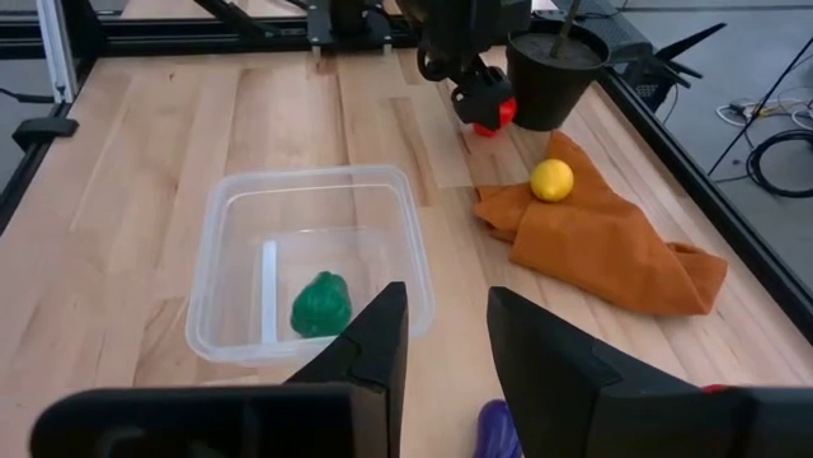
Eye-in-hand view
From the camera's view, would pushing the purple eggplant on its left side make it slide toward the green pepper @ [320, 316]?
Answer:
no
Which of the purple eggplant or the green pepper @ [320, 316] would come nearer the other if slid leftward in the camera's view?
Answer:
the purple eggplant
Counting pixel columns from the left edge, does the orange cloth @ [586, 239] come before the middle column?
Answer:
no
